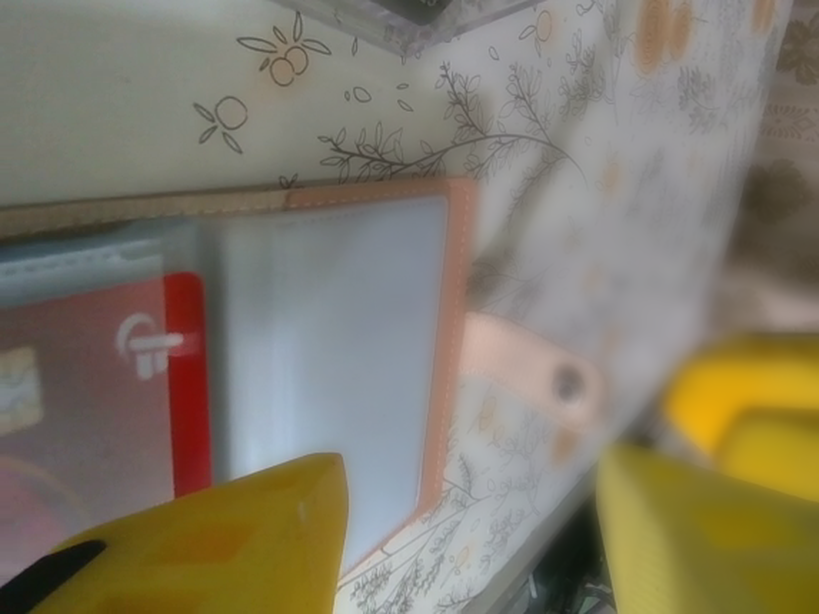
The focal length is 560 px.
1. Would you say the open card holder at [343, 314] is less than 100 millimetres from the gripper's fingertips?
yes
